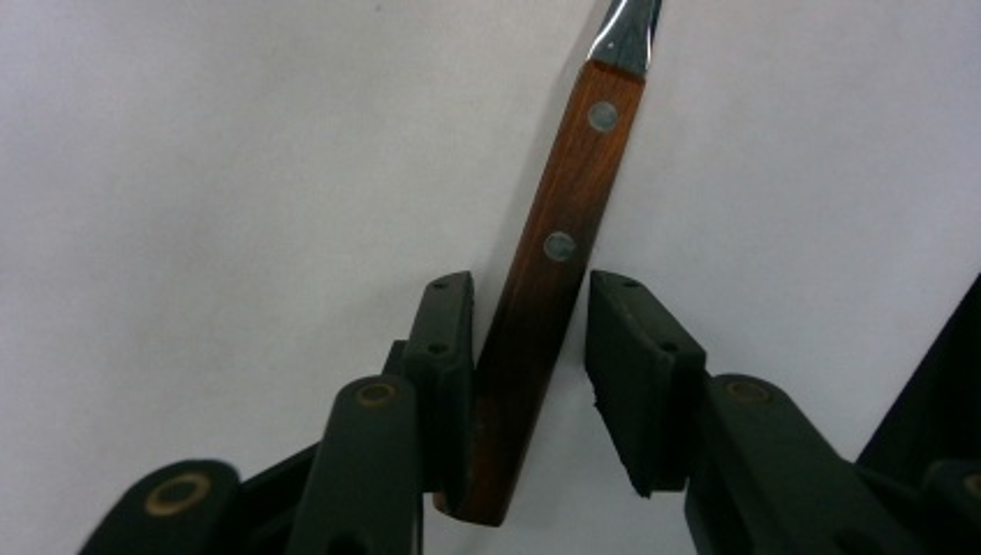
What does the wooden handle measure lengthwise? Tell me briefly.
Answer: A ruler laid along the wooden handle would read about 9.2 cm.
